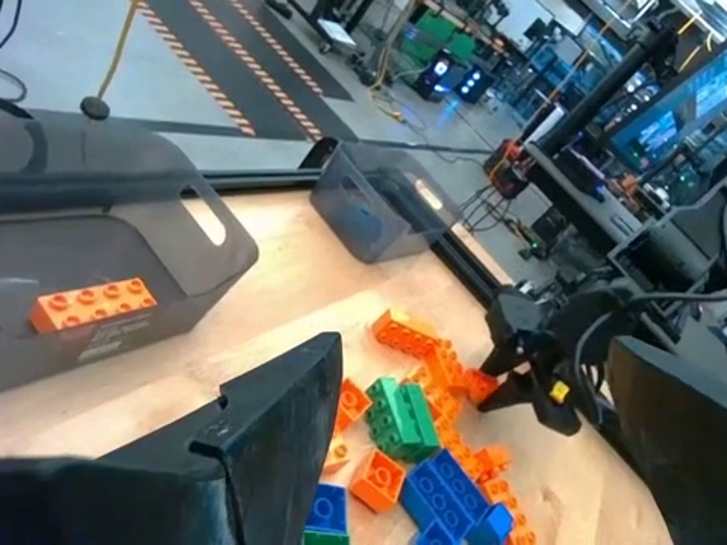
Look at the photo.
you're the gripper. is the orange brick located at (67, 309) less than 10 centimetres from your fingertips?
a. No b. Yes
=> a. No
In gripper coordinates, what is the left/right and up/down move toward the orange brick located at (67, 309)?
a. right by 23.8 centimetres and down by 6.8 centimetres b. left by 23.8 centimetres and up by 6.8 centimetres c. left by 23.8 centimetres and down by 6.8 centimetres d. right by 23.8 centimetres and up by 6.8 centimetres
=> c. left by 23.8 centimetres and down by 6.8 centimetres
